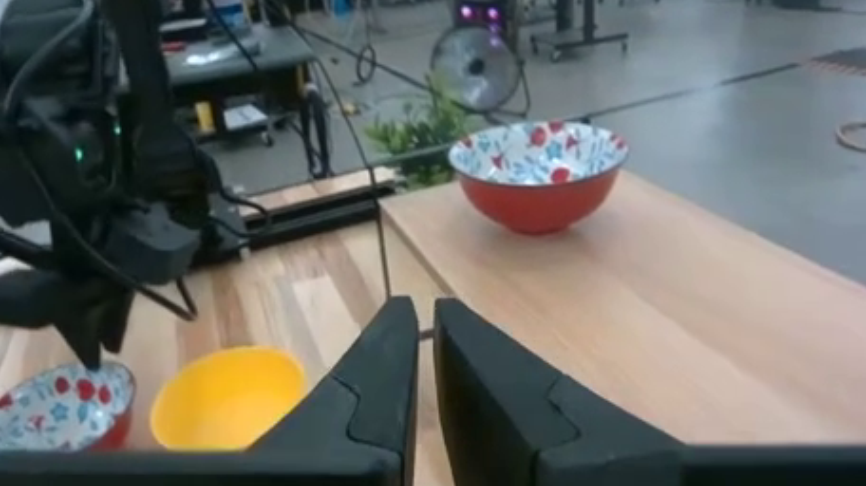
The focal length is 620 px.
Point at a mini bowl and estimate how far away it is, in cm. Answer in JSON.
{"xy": [557, 188], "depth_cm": 38.5}
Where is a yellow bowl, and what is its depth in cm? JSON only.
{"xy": [236, 390], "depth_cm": 50.5}
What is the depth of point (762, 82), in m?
3.806
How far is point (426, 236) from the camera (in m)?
0.446
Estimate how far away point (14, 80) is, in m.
0.385
